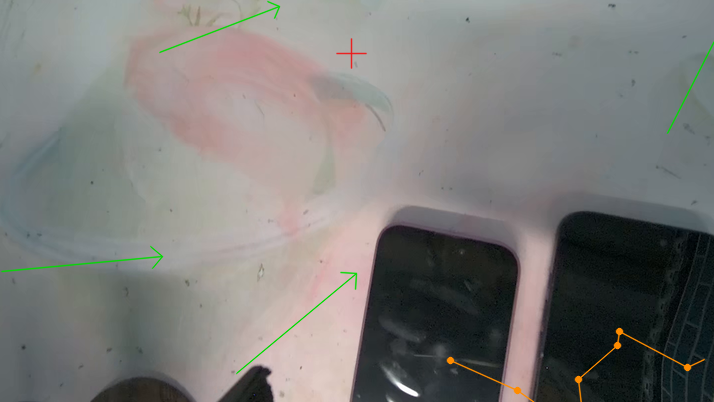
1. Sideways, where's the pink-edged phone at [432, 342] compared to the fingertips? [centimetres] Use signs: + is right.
1.7
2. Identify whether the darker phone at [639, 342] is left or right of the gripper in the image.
right
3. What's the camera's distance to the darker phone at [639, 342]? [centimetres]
15.2
